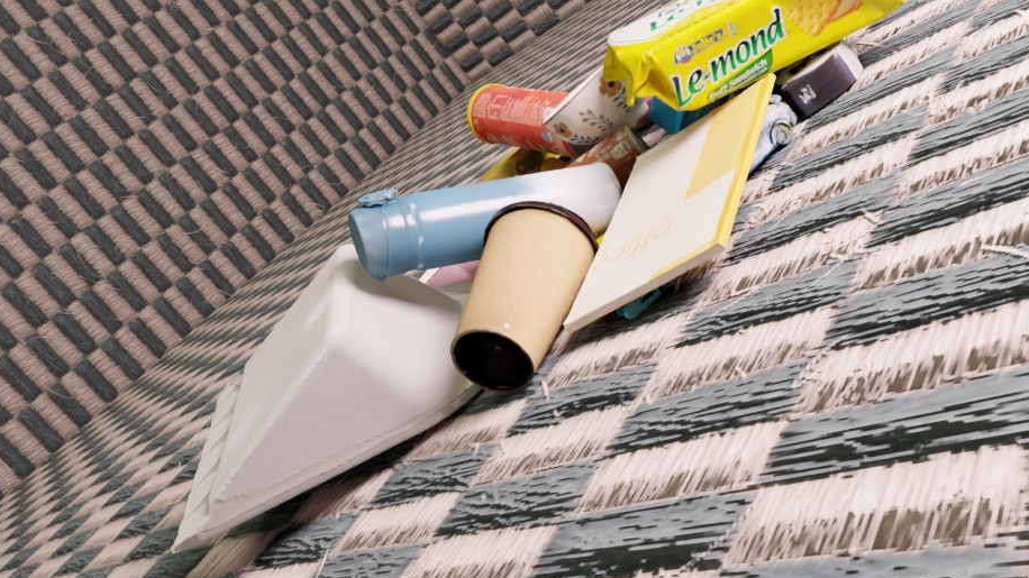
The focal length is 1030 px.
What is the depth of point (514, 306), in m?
0.708
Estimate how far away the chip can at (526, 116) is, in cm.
113.6
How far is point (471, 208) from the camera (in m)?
0.801
